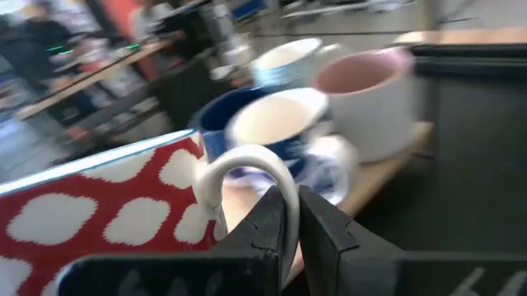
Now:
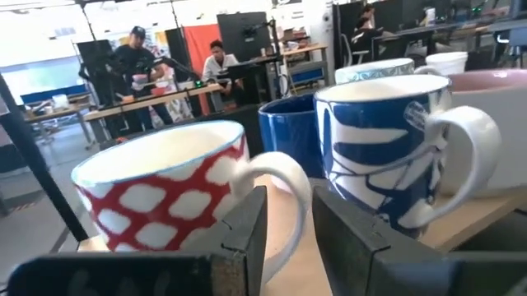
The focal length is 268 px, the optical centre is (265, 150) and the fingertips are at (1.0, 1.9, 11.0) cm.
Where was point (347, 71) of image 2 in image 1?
[264, 66]
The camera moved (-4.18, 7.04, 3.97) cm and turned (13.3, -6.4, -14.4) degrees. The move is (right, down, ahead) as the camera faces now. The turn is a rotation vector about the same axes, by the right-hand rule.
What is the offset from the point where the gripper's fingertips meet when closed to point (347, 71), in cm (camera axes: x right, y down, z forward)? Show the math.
In image 1: (264, 66)
Lens distortion: small
With the camera's turn undone = (264, 66) rotated by (-13.3, 6.4, 14.4) degrees = (306, 136)
Parallax in y = 136 − 71 = 65 px
Pixels from centre = 136 − 150 = -14 px
Depth = (focal length × move down − pixels from centre × move ahead) / parallax = (268 × 7.04 − (-14) × 3.97) / 65 = (1886.72 − (-55.58)) / 65 = 1942.3 / 65 = 29.9 cm
Right of the camera = (x − centre x) × depth / focal length = (347 − 265) × 29.9 / 268 = 9.1 cm
Down from the camera = (y − centre y) × depth / focal length = (71 − 150) × 29.9 / 268 = -8.8 cm
From the fingertips = (right, down, depth) − fingertips = (9.1, -8.8, 29.9) − (1.0, 1.9, 11.0) = (8.1, -10.7, 18.9) cm
Between the fingers? no
